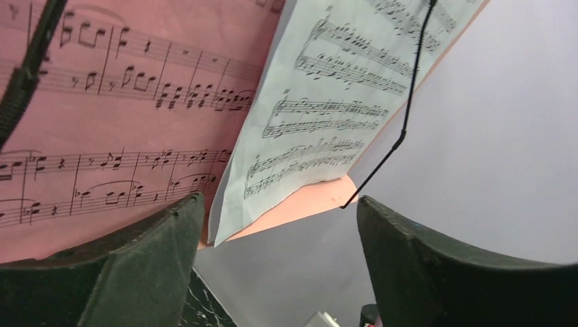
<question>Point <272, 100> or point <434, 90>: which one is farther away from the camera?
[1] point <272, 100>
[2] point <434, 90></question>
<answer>2</answer>
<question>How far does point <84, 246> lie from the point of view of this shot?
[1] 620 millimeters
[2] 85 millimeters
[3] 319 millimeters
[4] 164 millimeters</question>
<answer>2</answer>
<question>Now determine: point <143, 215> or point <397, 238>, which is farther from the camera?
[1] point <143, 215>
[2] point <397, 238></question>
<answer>1</answer>
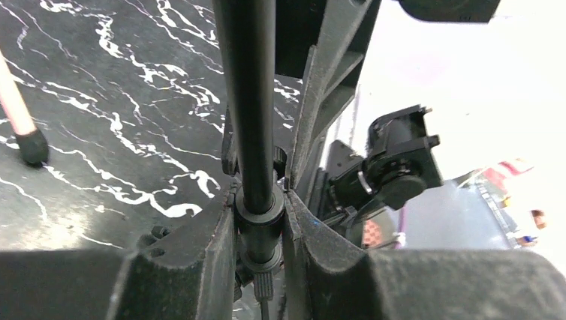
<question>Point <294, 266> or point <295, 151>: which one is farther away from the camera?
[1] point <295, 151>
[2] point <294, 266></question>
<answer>1</answer>
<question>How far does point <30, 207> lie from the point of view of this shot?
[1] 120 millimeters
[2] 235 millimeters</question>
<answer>2</answer>
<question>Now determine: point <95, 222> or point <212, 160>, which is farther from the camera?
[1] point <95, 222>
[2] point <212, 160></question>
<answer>2</answer>
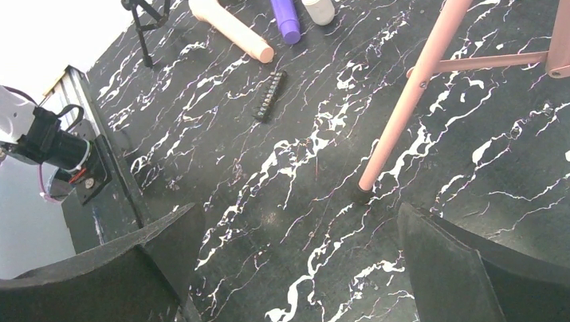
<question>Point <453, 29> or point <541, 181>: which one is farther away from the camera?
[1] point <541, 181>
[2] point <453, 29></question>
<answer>1</answer>
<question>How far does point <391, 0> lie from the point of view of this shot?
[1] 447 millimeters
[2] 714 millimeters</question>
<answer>1</answer>
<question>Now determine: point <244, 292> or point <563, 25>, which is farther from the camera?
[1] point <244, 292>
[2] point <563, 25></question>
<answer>1</answer>
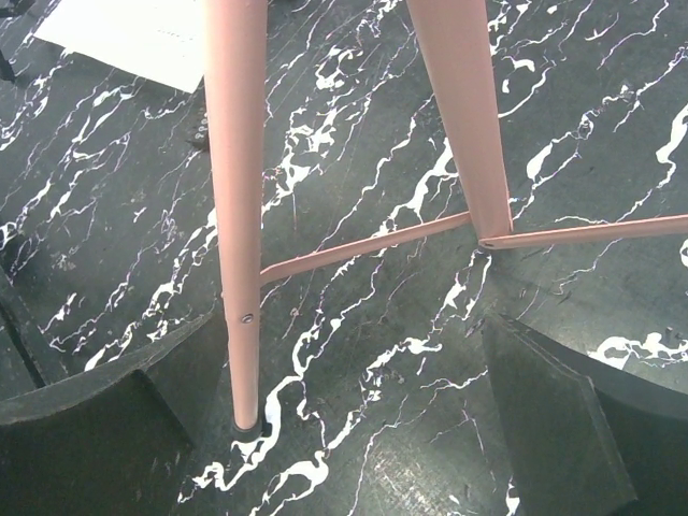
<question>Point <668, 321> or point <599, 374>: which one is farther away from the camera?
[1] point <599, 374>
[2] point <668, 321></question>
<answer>2</answer>
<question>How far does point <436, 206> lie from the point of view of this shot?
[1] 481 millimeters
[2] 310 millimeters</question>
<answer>2</answer>
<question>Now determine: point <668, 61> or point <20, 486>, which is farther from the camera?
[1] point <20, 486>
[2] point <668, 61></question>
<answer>2</answer>
